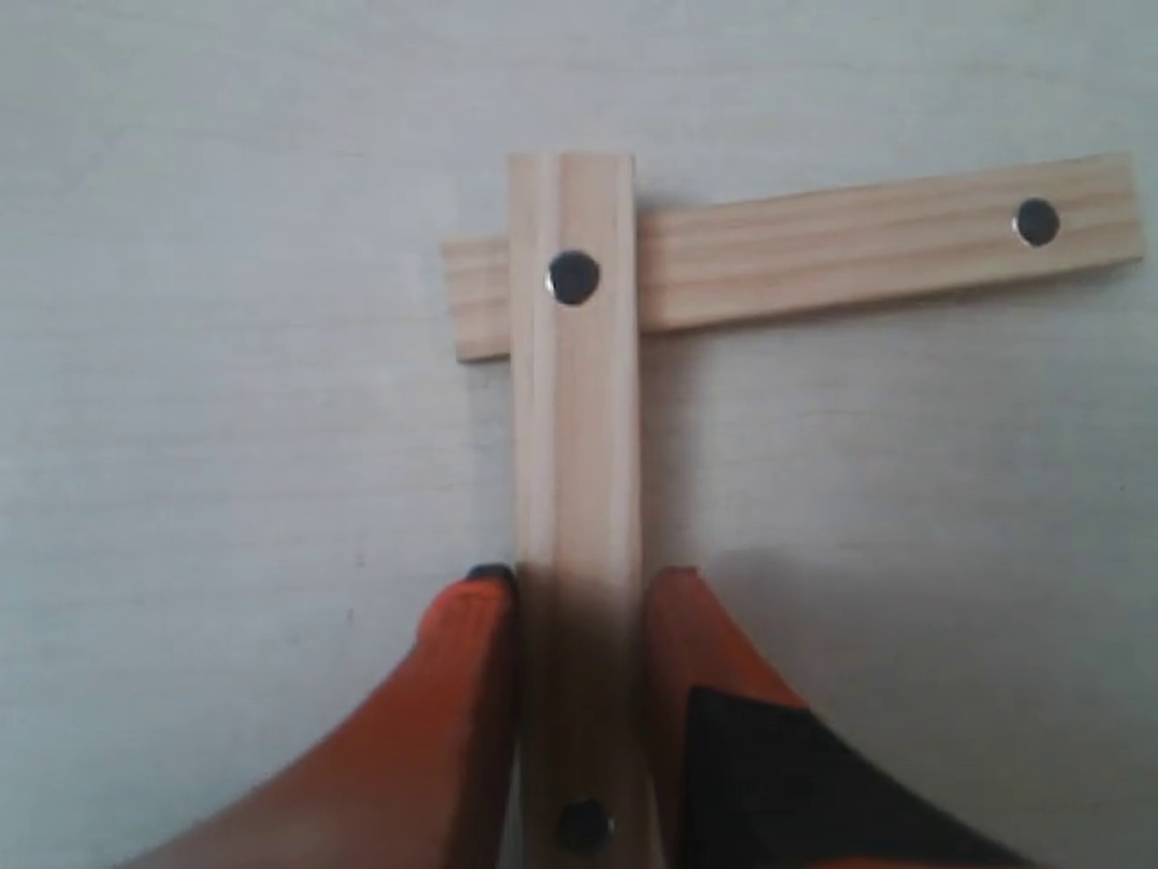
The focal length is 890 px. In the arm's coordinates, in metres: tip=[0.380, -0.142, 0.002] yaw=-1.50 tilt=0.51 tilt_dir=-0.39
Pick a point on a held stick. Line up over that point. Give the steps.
Held stick: at (576, 525)
Going straight down, the gripper lands at: (575, 623)
Offset right in the picture ≈ -0.005 m
Offset up in the picture ≈ 0.014 m
Picture right, in the arm's axes = (cos(yaw), sin(yaw)) = (cos(-1.50), sin(-1.50)) = (0.071, -0.997)
Picture up, in the arm's axes = (-sin(yaw), cos(yaw)) = (0.997, 0.071)
Move = offset right × picture right + offset up × picture up = -0.005 × (0.071, -0.997) + 0.014 × (0.997, 0.071) = (0.014, 0.006) m
New position = tip + move = (0.380, -0.142) + (0.014, 0.006) = (0.394, -0.136) m
Length of the move = √(0.014² + 0.006²) = 0.015 m
Lined up before moving (within 0.02 m)? 0.015 < 0.02, so yes
